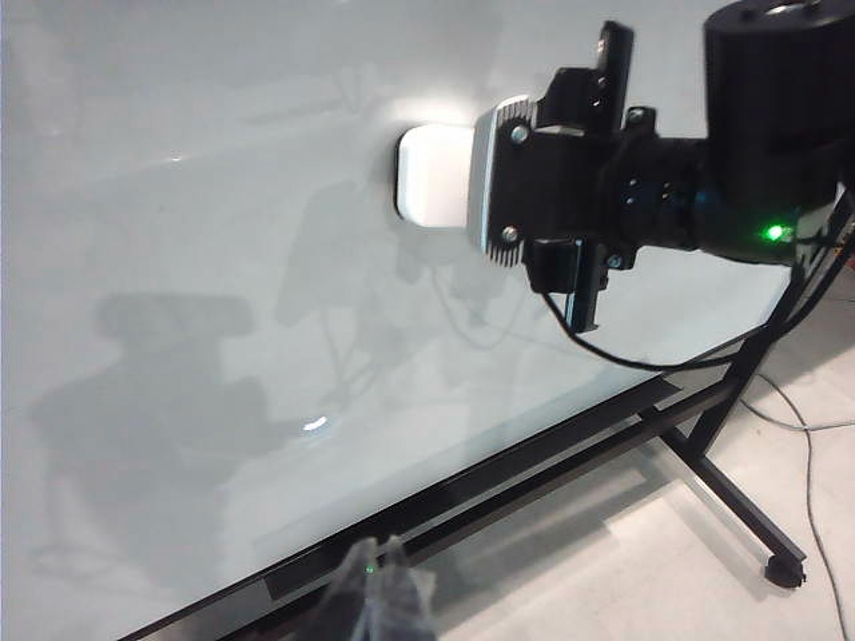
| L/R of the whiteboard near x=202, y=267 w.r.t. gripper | left |
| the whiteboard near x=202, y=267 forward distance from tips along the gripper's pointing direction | 268 mm |
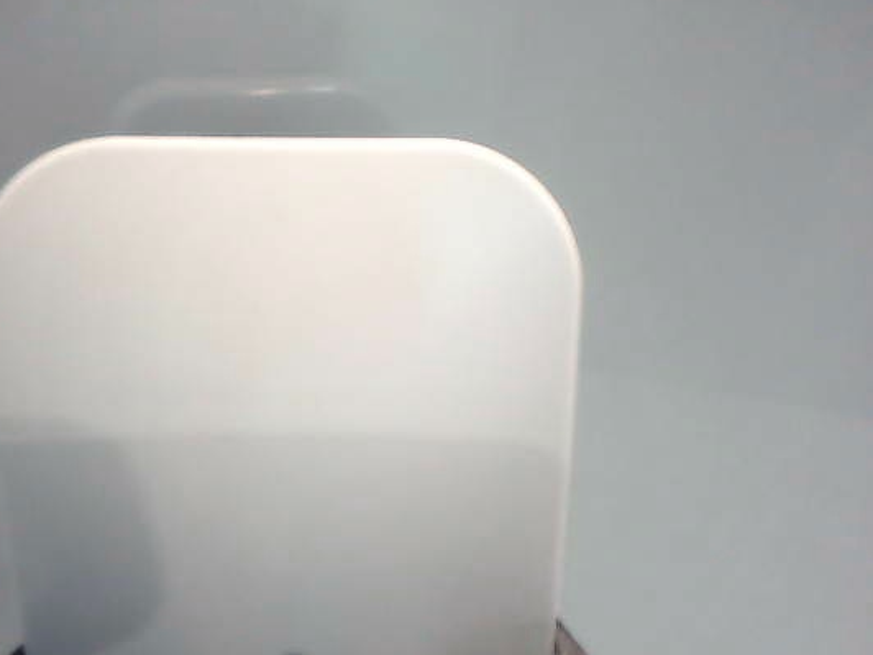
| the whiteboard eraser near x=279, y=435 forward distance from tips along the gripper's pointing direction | 7 mm |
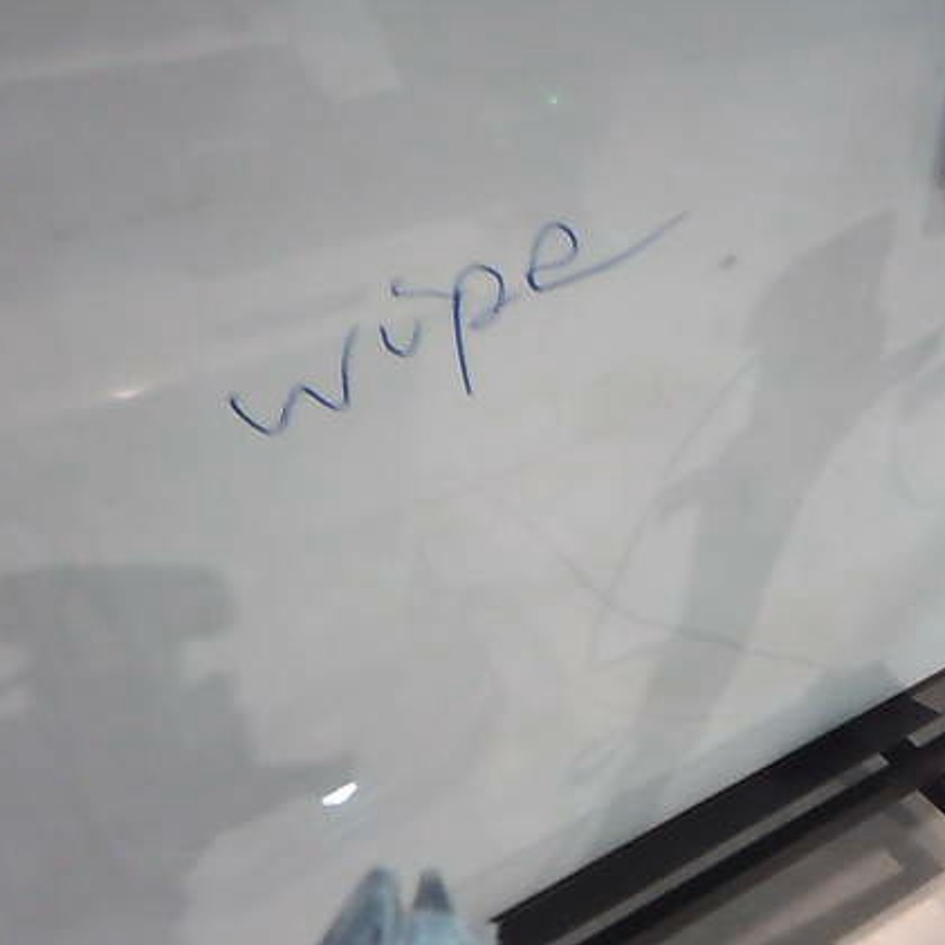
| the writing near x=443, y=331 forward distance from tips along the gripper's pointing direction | 340 mm |
